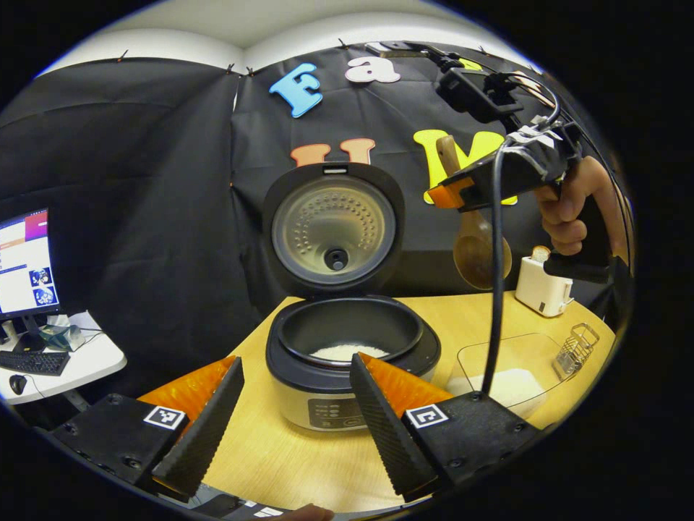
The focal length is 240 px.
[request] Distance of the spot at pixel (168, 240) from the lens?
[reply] ~61.8 cm
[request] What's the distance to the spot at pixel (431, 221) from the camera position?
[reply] ~68.0 cm
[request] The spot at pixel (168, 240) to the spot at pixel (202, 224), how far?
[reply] ~15.6 cm
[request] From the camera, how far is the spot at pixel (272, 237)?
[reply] ~32.1 cm
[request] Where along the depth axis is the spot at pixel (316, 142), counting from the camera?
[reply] ~74.8 cm
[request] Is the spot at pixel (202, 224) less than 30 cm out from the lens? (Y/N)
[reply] N
